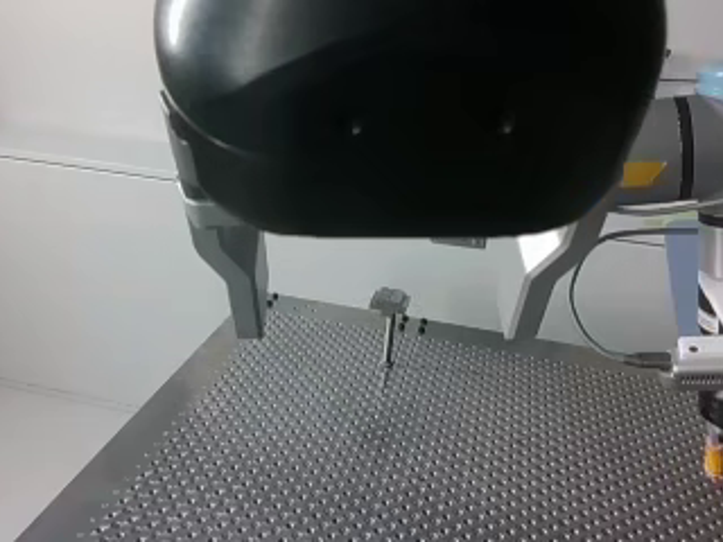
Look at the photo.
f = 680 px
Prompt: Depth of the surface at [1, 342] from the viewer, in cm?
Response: Approximately 189.6 centimetres.

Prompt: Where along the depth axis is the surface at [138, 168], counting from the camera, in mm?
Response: Approximately 1592 millimetres.

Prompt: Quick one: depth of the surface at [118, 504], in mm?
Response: Approximately 634 millimetres.

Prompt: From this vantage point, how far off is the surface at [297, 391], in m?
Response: Approximately 0.842 metres.

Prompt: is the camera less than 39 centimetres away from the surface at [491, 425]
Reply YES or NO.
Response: NO.

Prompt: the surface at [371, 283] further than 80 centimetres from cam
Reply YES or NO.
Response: YES.

